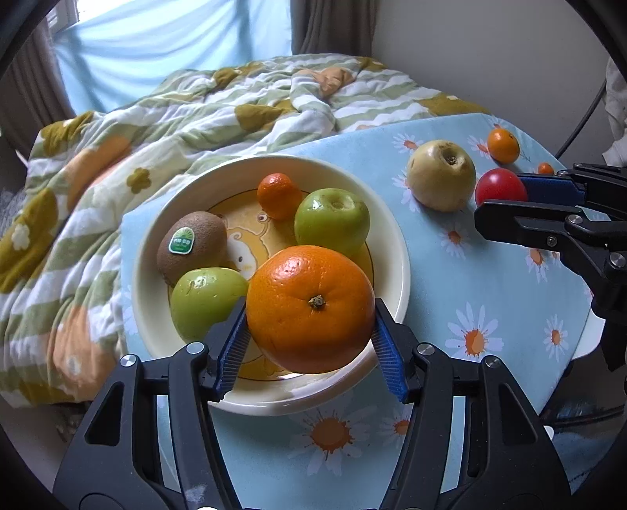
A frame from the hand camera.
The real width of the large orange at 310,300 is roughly 5.1 centimetres.
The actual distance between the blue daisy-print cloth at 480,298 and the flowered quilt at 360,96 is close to 77.3 centimetres.
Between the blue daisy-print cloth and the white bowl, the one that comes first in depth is the white bowl.
